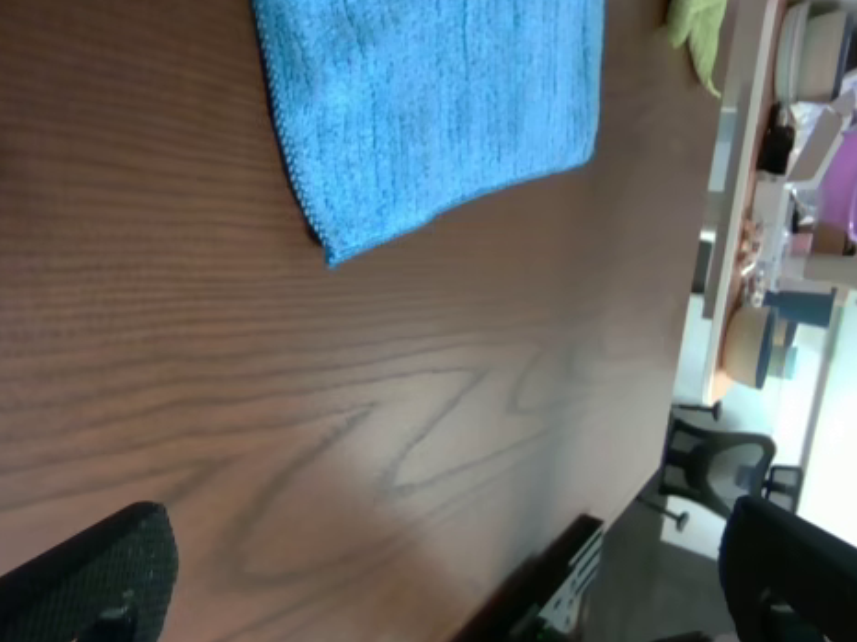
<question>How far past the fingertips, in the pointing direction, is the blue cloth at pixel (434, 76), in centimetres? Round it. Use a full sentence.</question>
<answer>Looking down the gripper's axis, the fingertips are behind the blue cloth at pixel (434, 76) by 22cm.</answer>
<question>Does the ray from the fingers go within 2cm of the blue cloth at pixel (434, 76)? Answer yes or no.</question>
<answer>No.</answer>
